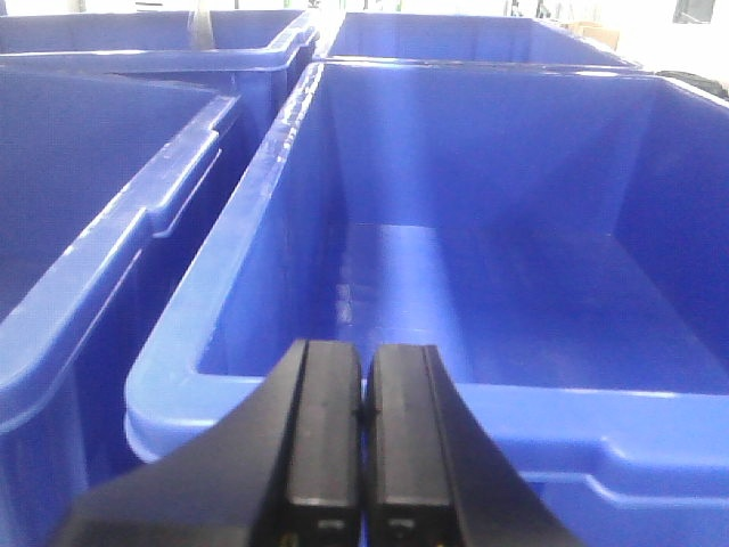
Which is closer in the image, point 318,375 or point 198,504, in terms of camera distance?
point 198,504

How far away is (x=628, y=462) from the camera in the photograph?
12.6cm

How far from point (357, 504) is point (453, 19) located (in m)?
0.975

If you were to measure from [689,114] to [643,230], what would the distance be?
4.44 inches

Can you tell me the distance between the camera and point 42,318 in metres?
0.174

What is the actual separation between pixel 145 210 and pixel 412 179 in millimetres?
373

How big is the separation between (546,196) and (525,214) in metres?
0.027

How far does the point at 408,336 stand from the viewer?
0.431 metres

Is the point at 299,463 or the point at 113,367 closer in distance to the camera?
the point at 299,463

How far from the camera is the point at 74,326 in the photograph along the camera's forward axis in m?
0.178

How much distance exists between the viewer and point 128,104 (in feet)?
1.456

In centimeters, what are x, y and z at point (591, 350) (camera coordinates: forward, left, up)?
(42.6, -18.0, -7.6)

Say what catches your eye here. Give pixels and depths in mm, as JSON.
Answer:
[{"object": "empty blue bin", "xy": [537, 285], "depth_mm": 506}]

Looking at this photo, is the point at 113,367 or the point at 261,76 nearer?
the point at 113,367

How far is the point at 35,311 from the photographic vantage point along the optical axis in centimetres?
17.6

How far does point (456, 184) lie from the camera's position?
581 mm

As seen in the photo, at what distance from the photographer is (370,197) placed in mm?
589

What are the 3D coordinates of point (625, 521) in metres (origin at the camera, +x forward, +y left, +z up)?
(0.137, -0.066, -0.066)
